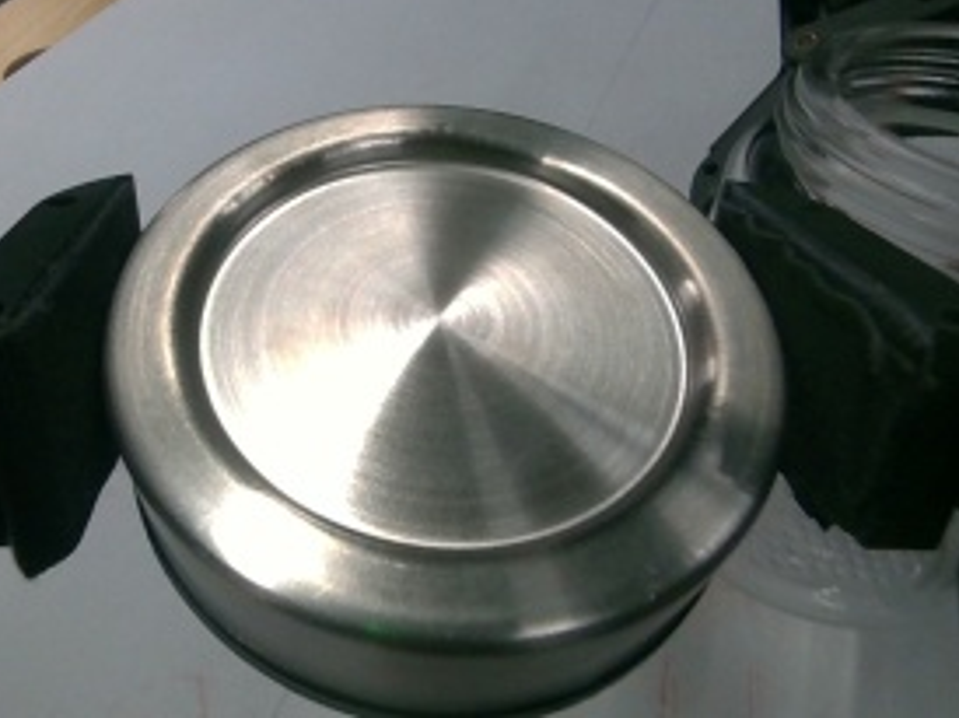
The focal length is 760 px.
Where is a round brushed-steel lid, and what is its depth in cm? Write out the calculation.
Position in the image: (446, 355)
Opposite edges: (119, 419), (780, 390)
Apparent span = √((780 − 119)² + (419 − 390)²) = 662 px
Physical span ≈ 7.0 cm
Distance from the camera = focal length × physical span / apparent span = 760 × 7.0 / 662 = 8.0 cm
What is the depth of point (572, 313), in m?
0.088
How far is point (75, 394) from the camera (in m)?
0.081
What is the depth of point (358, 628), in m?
0.066
